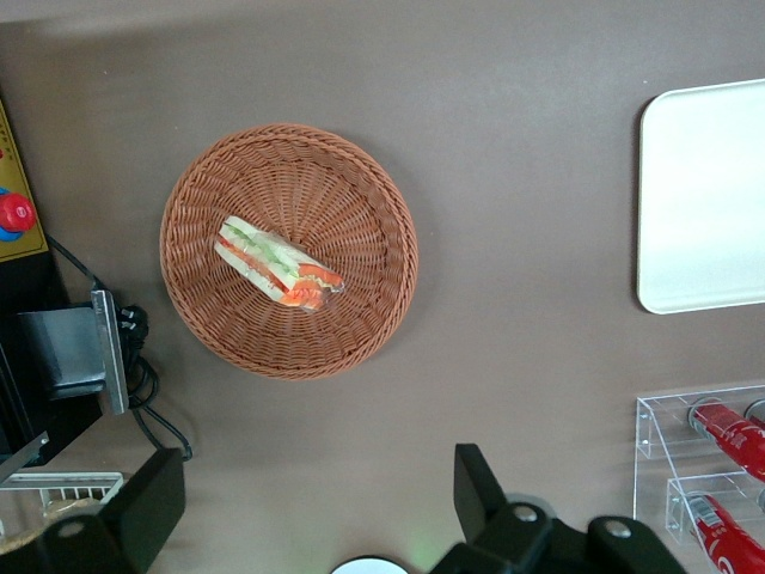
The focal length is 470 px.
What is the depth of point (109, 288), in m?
0.584
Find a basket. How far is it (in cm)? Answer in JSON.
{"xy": [359, 191], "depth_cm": 54.0}
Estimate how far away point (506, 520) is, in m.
0.103
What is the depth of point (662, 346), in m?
0.602
